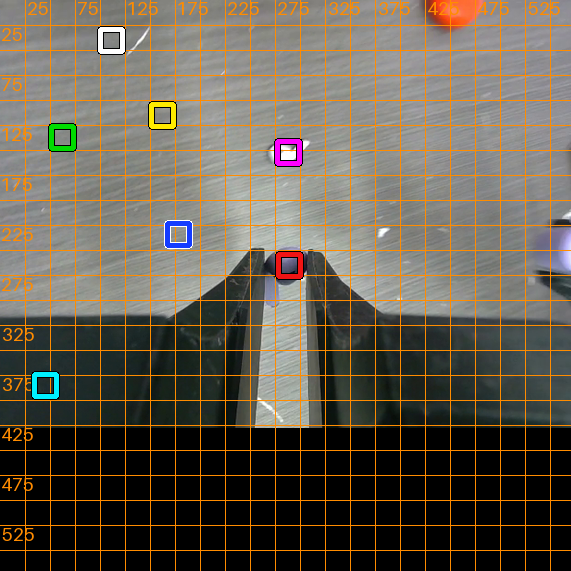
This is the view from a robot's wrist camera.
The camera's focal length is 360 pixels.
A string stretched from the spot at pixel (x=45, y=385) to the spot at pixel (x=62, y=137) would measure twenty-five centimetres.
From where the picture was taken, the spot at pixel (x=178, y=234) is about twenty-six centimetres away.
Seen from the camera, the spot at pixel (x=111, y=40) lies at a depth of twenty-five centimetres.
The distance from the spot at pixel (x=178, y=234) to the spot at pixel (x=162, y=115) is nine centimetres.
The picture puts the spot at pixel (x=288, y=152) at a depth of twenty-eight centimetres.
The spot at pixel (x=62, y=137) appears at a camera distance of twenty-four centimetres.
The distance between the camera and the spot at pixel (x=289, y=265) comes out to fourteen centimetres.
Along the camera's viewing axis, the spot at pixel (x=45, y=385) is three centimetres out.
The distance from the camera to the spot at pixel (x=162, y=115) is twenty-six centimetres.
